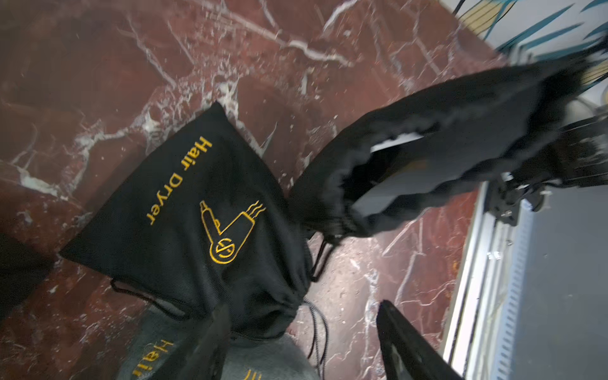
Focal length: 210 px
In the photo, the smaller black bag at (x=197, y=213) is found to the left of the gripper.
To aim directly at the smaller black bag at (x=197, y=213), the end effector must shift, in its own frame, down.
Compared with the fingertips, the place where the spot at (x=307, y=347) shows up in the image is lower.
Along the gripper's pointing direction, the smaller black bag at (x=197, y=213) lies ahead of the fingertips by 4.1 in.
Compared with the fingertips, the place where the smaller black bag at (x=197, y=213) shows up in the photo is higher.
